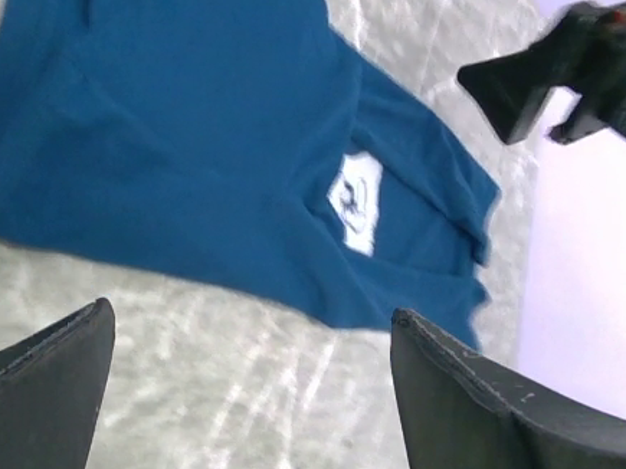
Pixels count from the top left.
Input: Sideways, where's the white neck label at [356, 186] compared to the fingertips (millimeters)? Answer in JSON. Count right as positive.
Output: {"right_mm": 75}
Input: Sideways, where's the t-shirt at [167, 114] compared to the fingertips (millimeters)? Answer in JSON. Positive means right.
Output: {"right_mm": -60}
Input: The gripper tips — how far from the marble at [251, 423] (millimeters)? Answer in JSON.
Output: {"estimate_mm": 288}
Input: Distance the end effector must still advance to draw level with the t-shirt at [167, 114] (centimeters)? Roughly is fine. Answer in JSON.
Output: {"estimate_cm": 20}
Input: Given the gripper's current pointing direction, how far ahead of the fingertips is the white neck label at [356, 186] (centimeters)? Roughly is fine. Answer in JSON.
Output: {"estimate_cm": 28}
